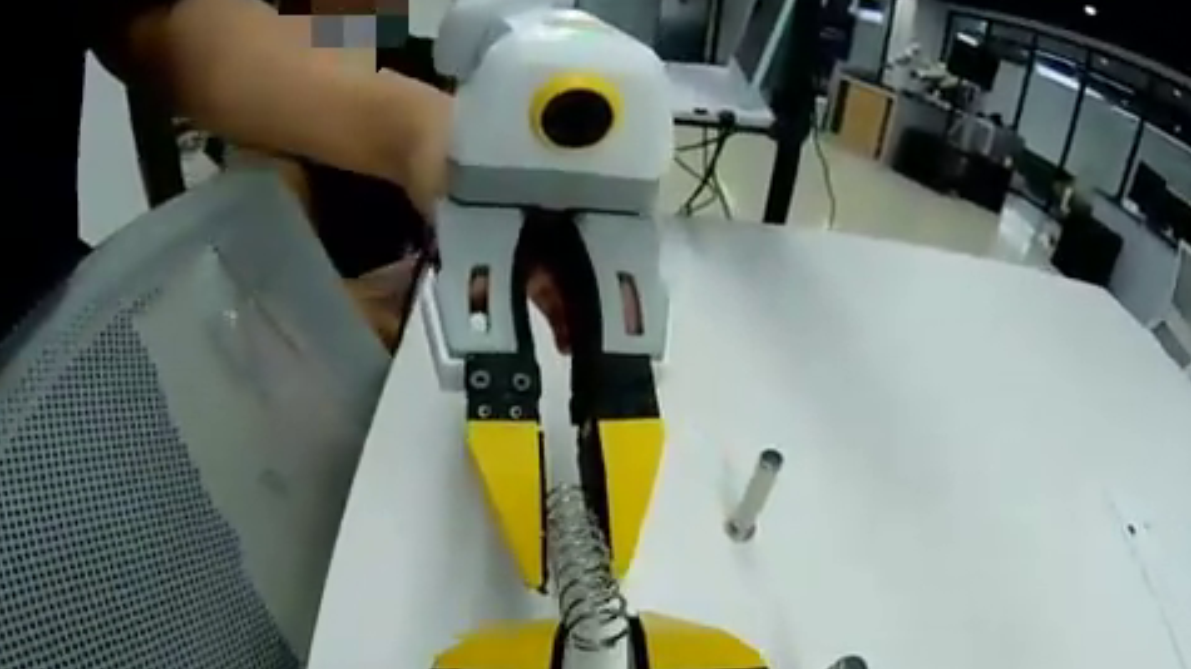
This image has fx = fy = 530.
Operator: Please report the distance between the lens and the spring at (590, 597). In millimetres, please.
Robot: Close to 128 millimeters.
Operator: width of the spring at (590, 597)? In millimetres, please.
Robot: I'd put it at 16 millimeters.
